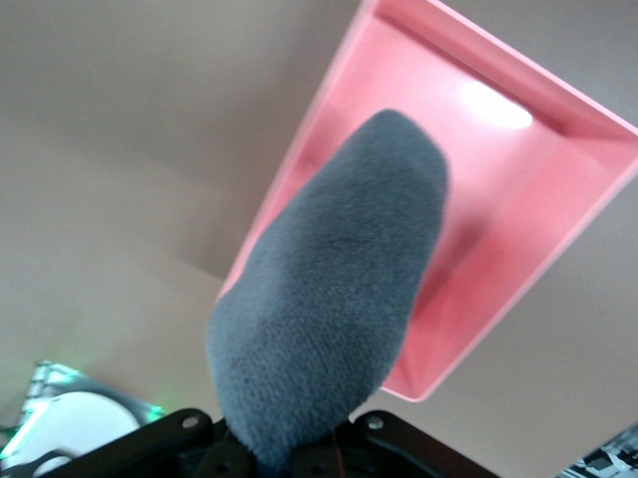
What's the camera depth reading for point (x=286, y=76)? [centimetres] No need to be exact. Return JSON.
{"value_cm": 37}
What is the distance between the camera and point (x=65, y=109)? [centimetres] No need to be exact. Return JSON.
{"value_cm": 40}
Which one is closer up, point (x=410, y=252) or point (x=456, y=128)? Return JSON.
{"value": "point (x=410, y=252)"}
